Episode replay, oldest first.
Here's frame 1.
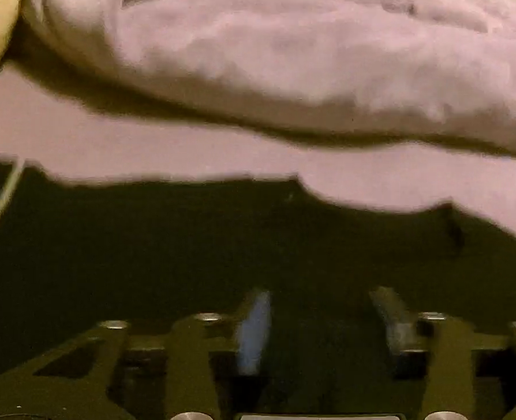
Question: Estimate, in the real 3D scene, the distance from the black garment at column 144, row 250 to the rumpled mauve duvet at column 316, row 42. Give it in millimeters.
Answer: roughly 287 mm

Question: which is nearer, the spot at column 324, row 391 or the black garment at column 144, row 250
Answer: the spot at column 324, row 391

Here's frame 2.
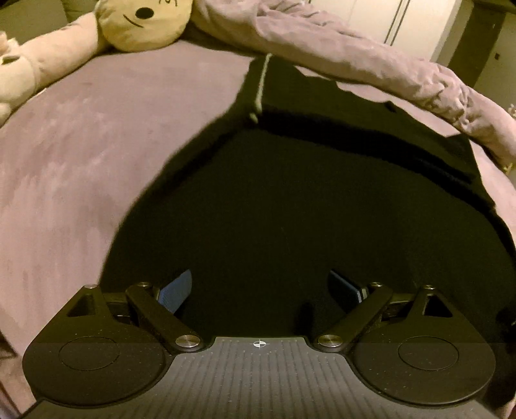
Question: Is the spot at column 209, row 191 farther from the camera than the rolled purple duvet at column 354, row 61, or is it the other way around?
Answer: the rolled purple duvet at column 354, row 61

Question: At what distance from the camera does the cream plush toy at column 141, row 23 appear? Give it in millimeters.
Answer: roughly 402 mm

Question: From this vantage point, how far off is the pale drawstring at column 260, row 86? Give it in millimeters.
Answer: roughly 310 mm

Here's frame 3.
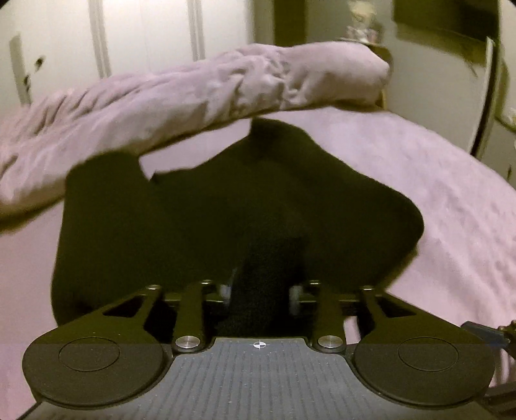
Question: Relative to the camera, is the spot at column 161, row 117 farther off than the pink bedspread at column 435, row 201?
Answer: yep

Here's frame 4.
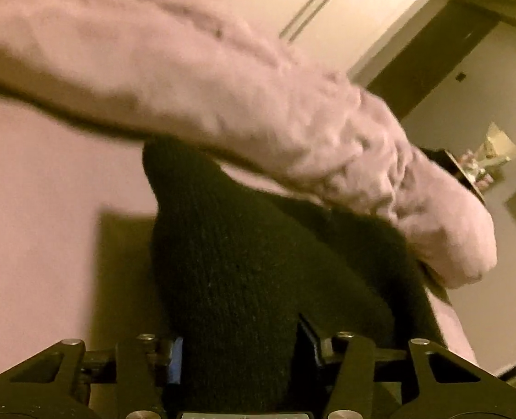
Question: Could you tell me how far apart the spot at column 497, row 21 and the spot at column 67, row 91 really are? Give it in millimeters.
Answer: roughly 3643 mm

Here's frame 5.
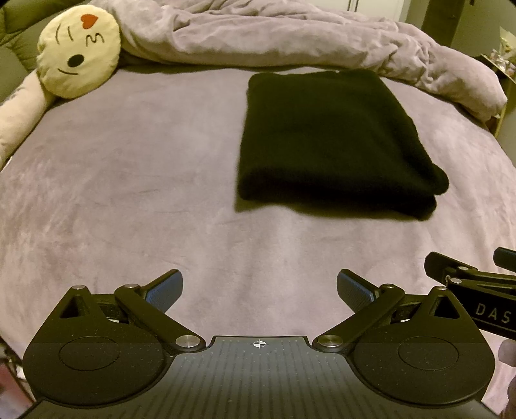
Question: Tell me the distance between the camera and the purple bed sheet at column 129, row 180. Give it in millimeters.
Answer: roughly 283 mm

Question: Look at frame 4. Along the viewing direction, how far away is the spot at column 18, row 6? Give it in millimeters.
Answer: roughly 244 mm

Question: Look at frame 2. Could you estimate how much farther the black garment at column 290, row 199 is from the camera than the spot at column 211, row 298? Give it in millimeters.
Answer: roughly 61 mm

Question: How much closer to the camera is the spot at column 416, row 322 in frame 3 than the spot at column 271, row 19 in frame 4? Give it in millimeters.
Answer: 1692 mm

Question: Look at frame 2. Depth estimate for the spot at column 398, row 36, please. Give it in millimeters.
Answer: roughly 1434 mm

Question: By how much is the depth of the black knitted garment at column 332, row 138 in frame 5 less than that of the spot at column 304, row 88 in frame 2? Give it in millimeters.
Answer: 123 mm

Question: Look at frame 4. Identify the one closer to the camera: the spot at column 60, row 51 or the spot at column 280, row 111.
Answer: the spot at column 60, row 51

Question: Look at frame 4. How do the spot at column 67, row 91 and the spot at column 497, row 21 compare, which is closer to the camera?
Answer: the spot at column 67, row 91

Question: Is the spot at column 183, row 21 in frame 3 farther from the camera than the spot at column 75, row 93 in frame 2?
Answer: yep

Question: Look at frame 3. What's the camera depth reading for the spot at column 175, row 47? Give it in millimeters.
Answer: roughly 1545 mm

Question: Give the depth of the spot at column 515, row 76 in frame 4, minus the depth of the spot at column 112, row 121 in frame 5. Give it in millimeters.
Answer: 1651 mm

